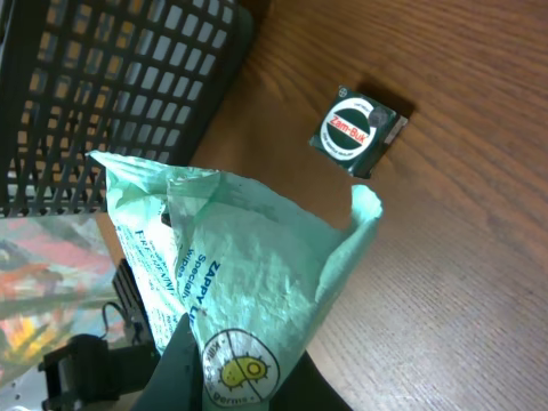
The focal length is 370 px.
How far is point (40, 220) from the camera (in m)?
0.986
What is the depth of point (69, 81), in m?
0.380
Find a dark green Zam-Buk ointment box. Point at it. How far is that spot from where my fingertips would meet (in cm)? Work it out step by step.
Where the fingertips would meet: pixel (219, 339), depth ~ 9.5 cm
Dark green Zam-Buk ointment box: pixel (362, 126), depth ~ 32.0 cm
Forward = object depth - fingertip depth = 32.0 - 9.5 = 22.5 cm
Right of the fingertips ~ 12.3 cm
Down from the fingertips ~ -10.2 cm
Straight-line distance = sqrt(forward**2 + right**2 + down**2) = sqrt(22.5**2 + 12.3**2 + (-10.2)**2) = 27.6 cm
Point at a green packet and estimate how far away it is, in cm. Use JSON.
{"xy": [242, 263], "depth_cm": 7.5}
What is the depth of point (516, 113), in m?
0.255
